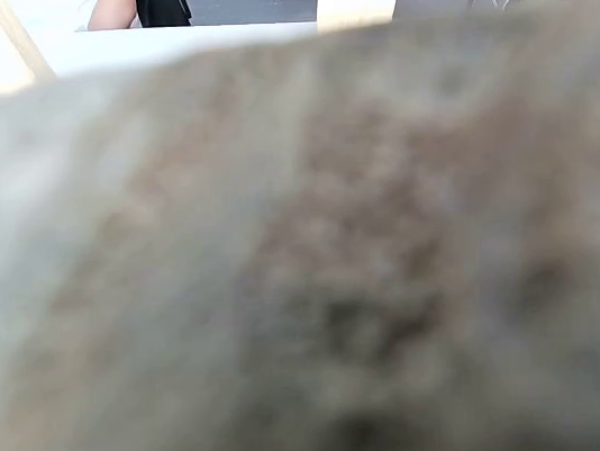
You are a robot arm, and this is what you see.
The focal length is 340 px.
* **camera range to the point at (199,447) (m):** 0.06
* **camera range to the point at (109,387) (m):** 0.07
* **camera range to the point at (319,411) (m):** 0.06
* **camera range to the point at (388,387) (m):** 0.06
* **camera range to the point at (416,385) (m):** 0.06
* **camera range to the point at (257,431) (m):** 0.06
